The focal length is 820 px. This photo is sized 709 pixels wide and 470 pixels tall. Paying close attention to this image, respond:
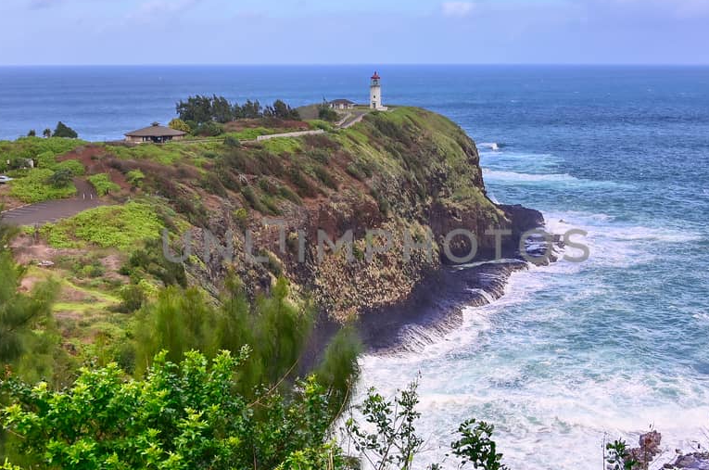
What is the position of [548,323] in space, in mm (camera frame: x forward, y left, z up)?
(30366, -7232, -3322)

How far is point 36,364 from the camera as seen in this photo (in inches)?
384

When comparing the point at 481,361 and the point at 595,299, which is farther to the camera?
the point at 595,299

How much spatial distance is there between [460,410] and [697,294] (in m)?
15.5

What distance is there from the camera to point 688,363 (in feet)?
84.7

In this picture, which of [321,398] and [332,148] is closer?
[321,398]

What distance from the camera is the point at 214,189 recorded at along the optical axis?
3368cm

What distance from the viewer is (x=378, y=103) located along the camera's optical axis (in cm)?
6375

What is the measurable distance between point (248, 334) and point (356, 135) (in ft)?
126

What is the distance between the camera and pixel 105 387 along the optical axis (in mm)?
6886

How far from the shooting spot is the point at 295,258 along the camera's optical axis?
107 ft

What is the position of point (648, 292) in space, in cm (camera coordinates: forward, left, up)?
(3381, -1224, -240)

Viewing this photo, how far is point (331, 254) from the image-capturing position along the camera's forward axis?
3434cm

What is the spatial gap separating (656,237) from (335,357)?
39.1m

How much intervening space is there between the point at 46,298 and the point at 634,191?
54270 mm

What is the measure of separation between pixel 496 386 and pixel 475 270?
14.4m

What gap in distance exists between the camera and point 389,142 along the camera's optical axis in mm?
49105

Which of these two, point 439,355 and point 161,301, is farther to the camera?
point 439,355

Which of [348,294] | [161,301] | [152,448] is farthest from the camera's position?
[348,294]

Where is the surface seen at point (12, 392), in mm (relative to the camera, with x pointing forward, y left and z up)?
(7005, 2897, -1338)

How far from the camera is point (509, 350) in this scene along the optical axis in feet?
91.2

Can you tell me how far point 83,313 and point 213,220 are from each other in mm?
12968

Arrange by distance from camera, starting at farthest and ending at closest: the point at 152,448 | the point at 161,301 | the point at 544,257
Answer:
the point at 544,257, the point at 161,301, the point at 152,448
